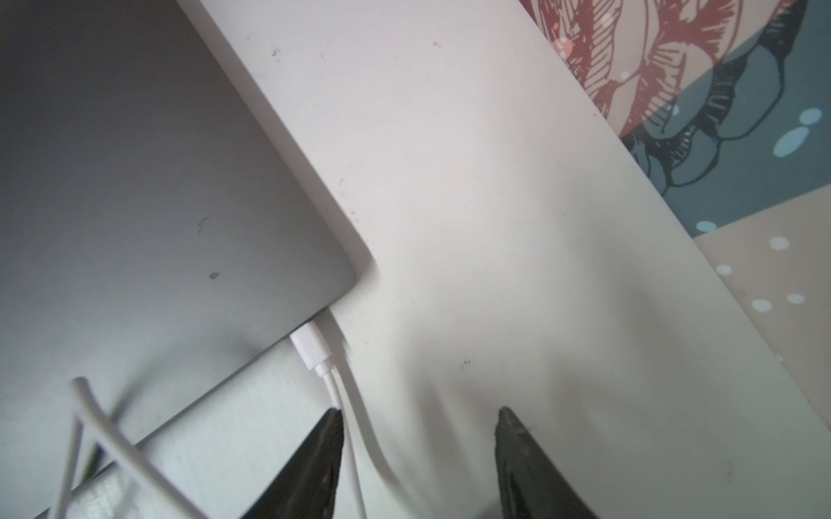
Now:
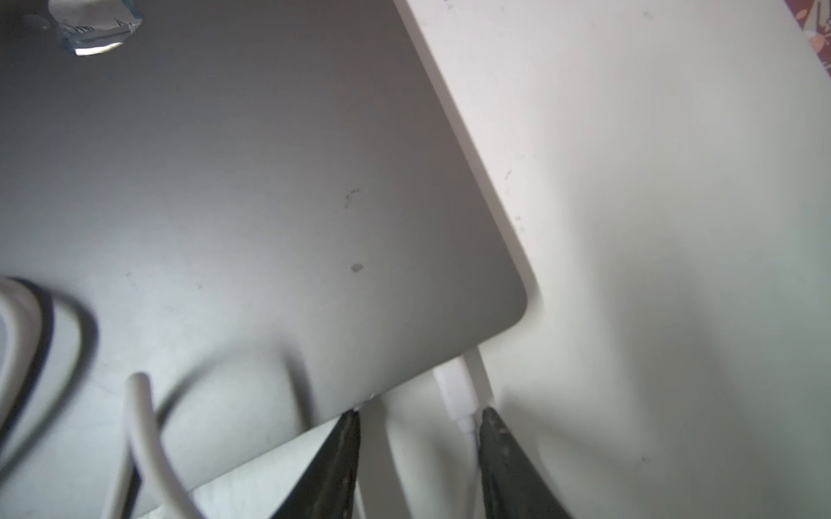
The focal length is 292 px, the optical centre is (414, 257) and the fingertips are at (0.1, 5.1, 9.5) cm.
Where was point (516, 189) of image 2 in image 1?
[349, 191]
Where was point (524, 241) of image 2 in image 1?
[359, 228]
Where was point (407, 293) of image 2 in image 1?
[260, 285]
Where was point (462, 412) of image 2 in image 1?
[317, 361]
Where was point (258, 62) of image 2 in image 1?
[109, 135]
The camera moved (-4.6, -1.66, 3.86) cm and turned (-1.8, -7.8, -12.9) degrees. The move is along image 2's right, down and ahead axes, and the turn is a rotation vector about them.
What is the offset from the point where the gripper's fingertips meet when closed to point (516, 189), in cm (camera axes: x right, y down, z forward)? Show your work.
Same point in image 1: (349, 191)
Lens distortion: small
Corrected for the turn = (349, 191) rotated by (1.8, 7.8, 12.9) degrees = (406, 174)
Disparity in x = 406 − 516 = -110 px
Pixels from centre = 406 − 414 = -8 px
Depth = (focal length × move right − pixels from centre × move ahead) ÷ disparity = (292 × (-4.6) − (-8) × 3.86) ÷ (-110) = (-1343.2 − (-30.88)) ÷ (-110) = -1312.32 ÷ (-110) = 11.9 cm
Right of the camera ≈ 4.1 cm
Down from the camera ≈ -2.6 cm
From the fingertips = (right, down, depth) − fingertips = (4.1, -2.6, 11.9) − (0.1, 5.1, 9.5) = (4.0, -7.7, 2.4) cm
Is that point where the fingertips would close? no
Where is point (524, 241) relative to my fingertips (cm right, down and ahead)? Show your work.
Same point in image 1: (359, 228)
Lens distortion: small
Corrected for the turn = (359, 228) rotated by (1.8, 7.8, 12.9) degrees = (408, 212)
Disparity in x = 408 − 524 = -116 px
Pixels from centre = 408 − 414 = -6 px
Depth = (focal length × move right − pixels from centre × move ahead) ÷ disparity = (292 × (-4.6) − (-6) × 3.86) ÷ (-116) = (-1343.2 − (-23.16)) ÷ (-116) = -1320.04 ÷ (-116) = 11.4 cm
Right of the camera = (x − centre x) × depth ÷ focal length = (524 − 414) × 11.4 ÷ 292 = 4.3 cm
Down from the camera = (y − centre y) × depth ÷ focal length = (241 − 257) × 11.4 ÷ 292 = -0.6 cm
From the fingertips = (right, down, depth) − fingertips = (4.3, -0.6, 11.4) − (0.1, 5.1, 9.5) = (4.2, -5.7, 1.9) cm
Is that point where the fingertips would close? no
